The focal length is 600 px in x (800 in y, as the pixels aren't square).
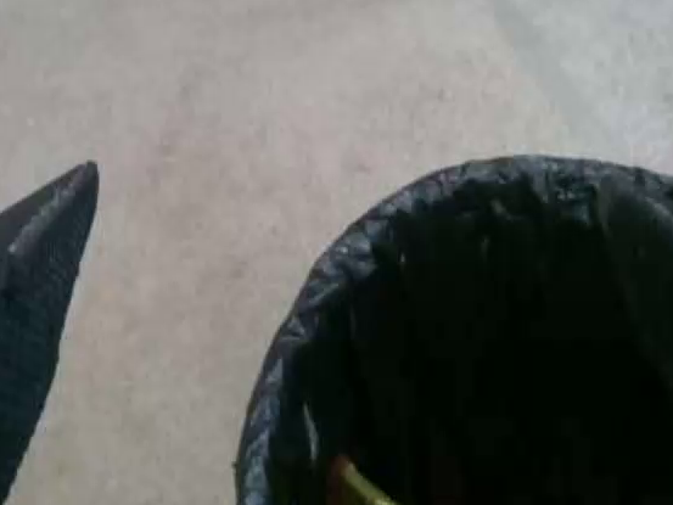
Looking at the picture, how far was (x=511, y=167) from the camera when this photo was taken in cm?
23.5

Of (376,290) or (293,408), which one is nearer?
(293,408)

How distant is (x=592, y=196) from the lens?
23.4cm

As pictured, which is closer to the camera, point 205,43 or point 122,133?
point 122,133

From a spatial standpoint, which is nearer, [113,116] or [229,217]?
[229,217]

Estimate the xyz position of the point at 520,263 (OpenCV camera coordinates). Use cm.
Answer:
(7.0, 0.3, 24.0)

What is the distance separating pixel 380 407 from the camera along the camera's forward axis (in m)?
0.230

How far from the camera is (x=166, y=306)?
0.560m

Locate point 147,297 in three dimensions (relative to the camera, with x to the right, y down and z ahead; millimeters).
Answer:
(-185, 33, 567)

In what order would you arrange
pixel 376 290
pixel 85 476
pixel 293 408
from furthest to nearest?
pixel 85 476, pixel 376 290, pixel 293 408

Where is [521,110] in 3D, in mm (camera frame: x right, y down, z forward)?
(224, -132, 745)

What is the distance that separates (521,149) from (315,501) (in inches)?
22.29

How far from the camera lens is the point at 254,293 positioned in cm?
56.8

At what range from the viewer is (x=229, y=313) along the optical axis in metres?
0.554

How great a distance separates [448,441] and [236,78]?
24.30 inches

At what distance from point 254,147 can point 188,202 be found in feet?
0.342

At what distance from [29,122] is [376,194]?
470 millimetres

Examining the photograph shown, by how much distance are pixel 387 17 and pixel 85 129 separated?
0.457 meters

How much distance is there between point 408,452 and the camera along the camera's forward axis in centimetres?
24.9

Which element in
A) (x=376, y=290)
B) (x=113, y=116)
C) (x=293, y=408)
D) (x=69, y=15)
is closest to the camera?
(x=293, y=408)

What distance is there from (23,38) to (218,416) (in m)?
0.671

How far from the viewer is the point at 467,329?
0.801 feet

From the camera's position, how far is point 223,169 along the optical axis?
2.239 feet
